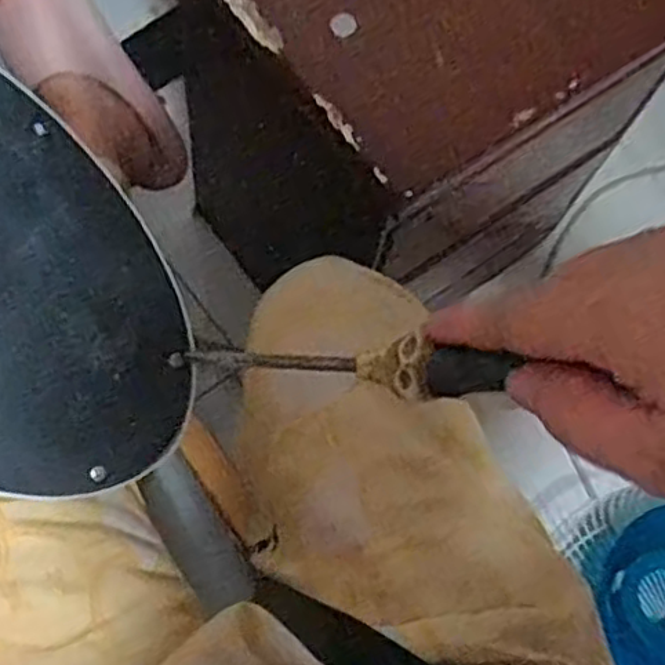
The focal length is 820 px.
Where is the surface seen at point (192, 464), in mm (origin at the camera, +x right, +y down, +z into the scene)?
(-107, 100, 608)

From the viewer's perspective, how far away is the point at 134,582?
0.411 metres

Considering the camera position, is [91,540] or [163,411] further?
[91,540]

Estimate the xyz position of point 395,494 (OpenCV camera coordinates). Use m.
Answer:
(0.035, 0.093, 0.464)

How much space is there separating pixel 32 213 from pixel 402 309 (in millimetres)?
287

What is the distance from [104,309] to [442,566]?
0.236 metres

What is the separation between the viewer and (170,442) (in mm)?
343

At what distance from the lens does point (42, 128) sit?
1.026 ft

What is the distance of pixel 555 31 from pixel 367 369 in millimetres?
457

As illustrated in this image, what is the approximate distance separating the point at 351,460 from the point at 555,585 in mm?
132

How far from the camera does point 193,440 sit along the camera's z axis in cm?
62.0

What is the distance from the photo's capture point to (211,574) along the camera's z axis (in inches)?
22.55

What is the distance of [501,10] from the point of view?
66.3cm

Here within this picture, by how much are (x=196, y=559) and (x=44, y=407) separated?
0.964 ft

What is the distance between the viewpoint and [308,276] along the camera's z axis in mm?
527

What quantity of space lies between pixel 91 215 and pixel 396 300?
10.28 inches

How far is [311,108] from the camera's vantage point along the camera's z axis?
60.7 centimetres

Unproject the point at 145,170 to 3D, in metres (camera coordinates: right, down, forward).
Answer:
(-0.171, -0.144, 0.754)

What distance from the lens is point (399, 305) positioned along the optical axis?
0.547 meters
